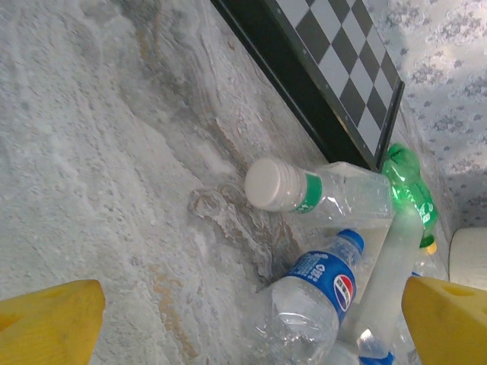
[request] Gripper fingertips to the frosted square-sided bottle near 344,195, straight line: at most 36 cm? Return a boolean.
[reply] True
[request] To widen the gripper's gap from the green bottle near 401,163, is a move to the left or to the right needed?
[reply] Left.
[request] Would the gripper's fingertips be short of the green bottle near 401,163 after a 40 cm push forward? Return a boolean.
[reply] False
